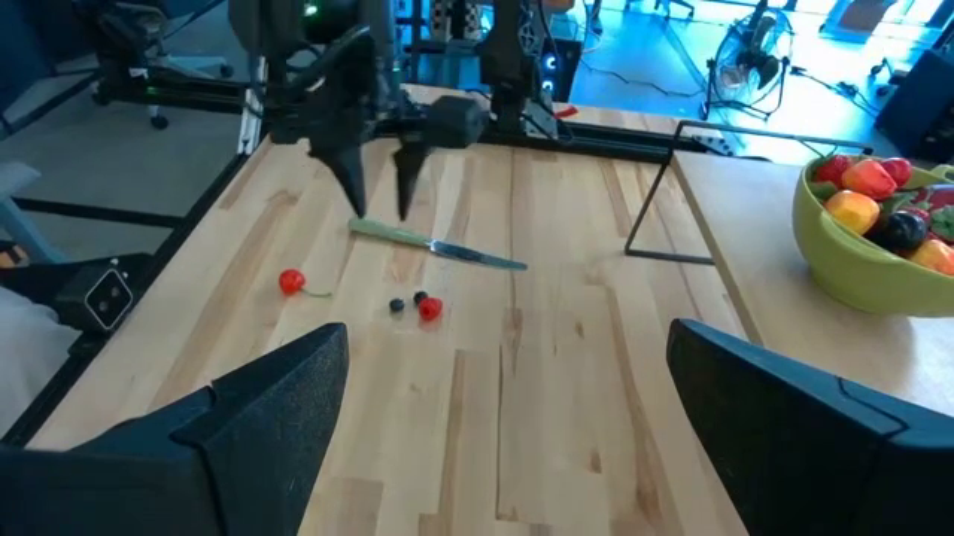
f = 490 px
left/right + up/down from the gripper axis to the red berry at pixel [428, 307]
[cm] 5.7 cm to the left, then 15.4 cm down
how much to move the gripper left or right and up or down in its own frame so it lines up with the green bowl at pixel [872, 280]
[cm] 23.8 cm to the right, then 5.7 cm down
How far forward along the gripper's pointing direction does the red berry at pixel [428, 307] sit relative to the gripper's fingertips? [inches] ~13.7 in
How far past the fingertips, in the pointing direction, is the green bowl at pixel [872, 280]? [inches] ~7.2 in
